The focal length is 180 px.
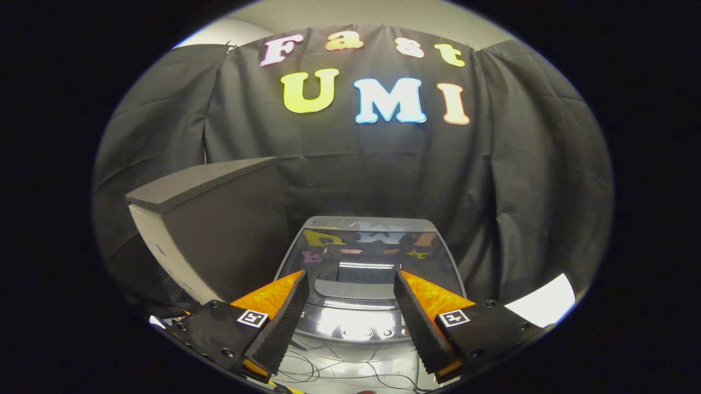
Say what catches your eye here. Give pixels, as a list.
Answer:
- washing machine (378, 351)

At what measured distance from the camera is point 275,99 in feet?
2.44

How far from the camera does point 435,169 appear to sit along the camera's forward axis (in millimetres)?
843

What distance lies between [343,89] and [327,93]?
0.293ft

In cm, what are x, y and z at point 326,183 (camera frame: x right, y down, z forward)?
(-15.3, -12.4, 91.9)

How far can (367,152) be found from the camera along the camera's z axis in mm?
852

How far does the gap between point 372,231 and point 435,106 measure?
791 millimetres

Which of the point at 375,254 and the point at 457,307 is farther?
the point at 375,254

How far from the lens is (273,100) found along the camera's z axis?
29.24 inches

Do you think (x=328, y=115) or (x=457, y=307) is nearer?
(x=457, y=307)

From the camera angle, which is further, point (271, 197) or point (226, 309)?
point (271, 197)

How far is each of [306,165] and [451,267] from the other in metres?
0.83

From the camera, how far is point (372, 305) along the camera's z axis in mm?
264

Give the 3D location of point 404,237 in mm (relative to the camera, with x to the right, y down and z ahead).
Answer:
(129, 98, 450)

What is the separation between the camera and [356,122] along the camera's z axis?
31.82 inches

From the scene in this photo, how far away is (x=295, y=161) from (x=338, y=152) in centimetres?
23.1

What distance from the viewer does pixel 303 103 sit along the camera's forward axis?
780 millimetres

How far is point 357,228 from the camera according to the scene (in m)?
0.48
